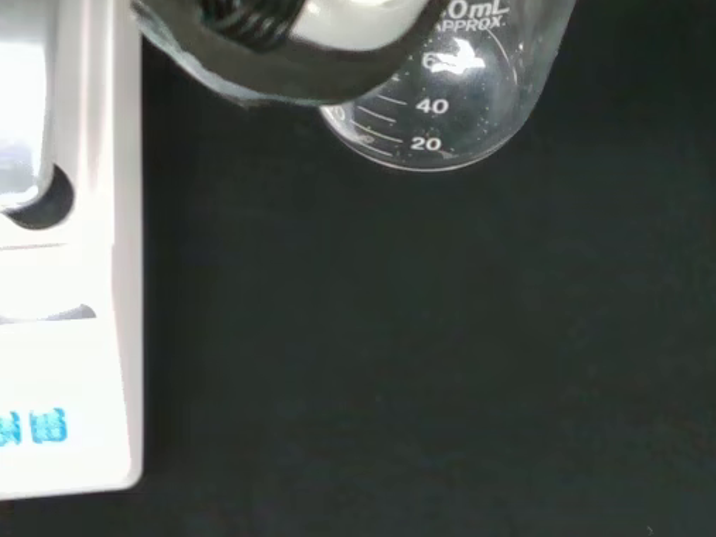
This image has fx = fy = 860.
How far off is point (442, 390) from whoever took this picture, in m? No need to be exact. 0.36 metres
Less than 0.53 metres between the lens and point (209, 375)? yes
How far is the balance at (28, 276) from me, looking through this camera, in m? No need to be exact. 0.32 metres
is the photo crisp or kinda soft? kinda soft and grainy
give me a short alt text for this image marked glassware and a white device on a black surface
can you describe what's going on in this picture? a clear glass container with white volume markings sits at the top of the frame, partly hidden behind a dark gripper part. on the left there's the edge of a white device with blue writing on it. the rest is mostly an empty black surface.
